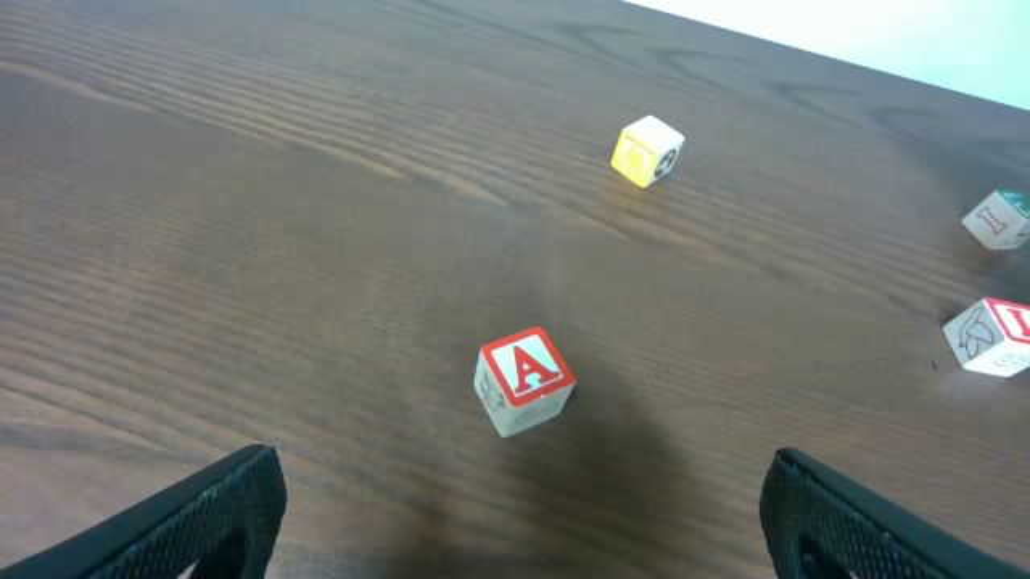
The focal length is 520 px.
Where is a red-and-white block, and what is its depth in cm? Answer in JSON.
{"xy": [988, 330], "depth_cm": 27.9}
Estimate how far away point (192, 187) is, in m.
0.277
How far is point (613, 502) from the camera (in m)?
0.212
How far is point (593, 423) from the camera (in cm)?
23.2
